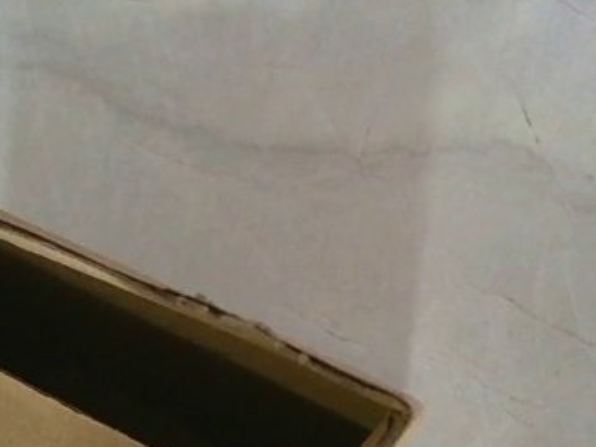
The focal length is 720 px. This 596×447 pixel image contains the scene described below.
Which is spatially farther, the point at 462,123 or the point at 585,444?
the point at 462,123

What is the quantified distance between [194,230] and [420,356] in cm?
10.4

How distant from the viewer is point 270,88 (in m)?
0.31

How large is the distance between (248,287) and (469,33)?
0.14m

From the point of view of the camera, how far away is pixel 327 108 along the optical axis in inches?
11.98

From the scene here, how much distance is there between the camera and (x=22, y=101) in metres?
0.33

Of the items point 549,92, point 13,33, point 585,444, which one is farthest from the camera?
point 13,33

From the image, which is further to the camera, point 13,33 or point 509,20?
point 13,33

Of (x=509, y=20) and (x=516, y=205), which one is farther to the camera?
(x=509, y=20)

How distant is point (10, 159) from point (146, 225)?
74 millimetres

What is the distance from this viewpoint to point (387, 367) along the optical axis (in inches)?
10.29

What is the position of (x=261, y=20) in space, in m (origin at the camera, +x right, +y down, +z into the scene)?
(-0.016, -0.088, 0.325)

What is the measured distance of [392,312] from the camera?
0.880 feet

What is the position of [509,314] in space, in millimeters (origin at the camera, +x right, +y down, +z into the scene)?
(78, 34, 262)

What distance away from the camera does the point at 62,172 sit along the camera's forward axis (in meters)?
0.31

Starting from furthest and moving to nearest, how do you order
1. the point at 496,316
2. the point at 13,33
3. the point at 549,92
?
the point at 13,33, the point at 549,92, the point at 496,316

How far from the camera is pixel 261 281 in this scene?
0.28 metres

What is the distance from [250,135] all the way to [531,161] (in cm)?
11.3

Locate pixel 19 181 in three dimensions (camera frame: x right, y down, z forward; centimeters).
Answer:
(-12.2, -1.8, 31.5)

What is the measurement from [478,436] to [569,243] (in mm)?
80

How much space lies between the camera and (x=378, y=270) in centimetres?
27.5

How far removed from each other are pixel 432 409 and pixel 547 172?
4.01 inches

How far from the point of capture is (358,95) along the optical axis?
30.4cm
